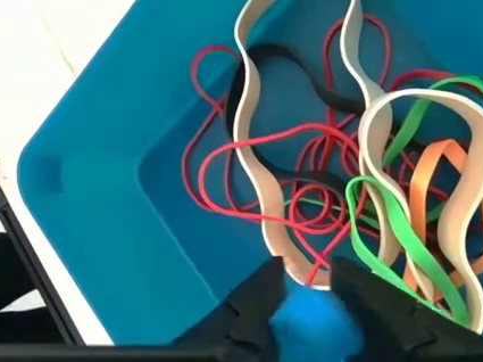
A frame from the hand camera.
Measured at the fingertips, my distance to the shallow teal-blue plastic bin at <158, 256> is 4.7 inches.
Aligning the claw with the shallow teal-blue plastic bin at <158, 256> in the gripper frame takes 2.8 inches left and 1.6 inches down.
